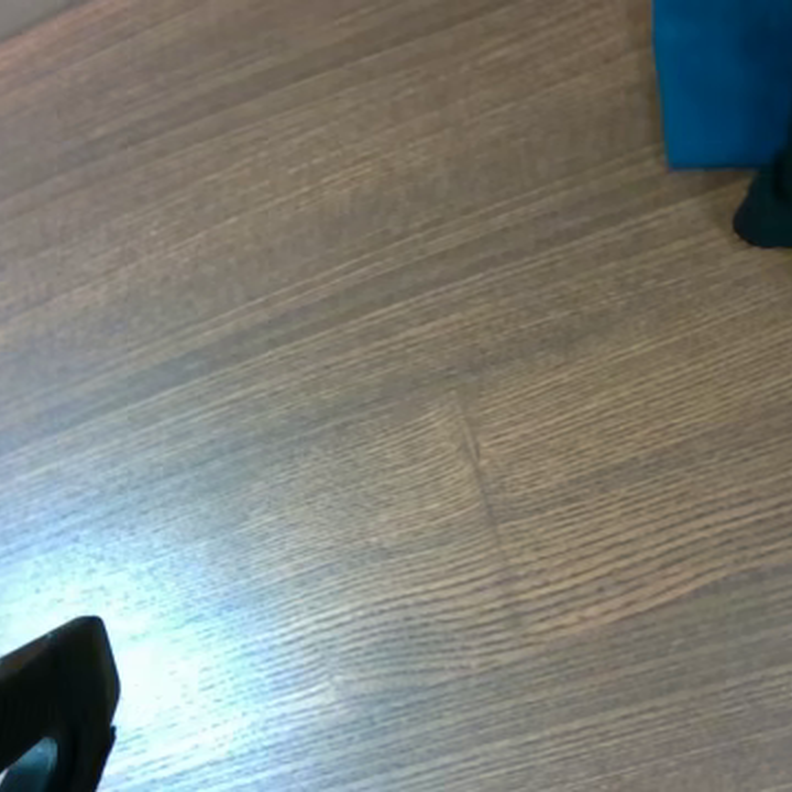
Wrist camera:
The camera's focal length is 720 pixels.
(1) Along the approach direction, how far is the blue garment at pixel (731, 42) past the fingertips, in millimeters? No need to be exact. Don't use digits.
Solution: Two hundred forty-one millimetres
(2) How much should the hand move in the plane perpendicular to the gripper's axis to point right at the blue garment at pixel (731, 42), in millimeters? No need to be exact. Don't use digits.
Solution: One hundred one millimetres right, then eighty-one millimetres up
